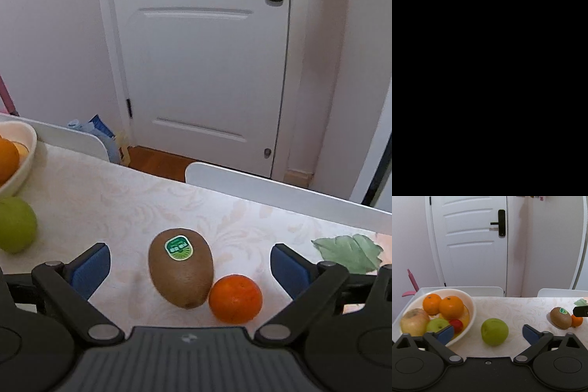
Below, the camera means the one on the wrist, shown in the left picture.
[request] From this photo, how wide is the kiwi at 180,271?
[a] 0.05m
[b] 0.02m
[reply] [a] 0.05m
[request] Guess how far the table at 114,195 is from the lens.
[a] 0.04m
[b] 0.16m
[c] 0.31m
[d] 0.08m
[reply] [c] 0.31m
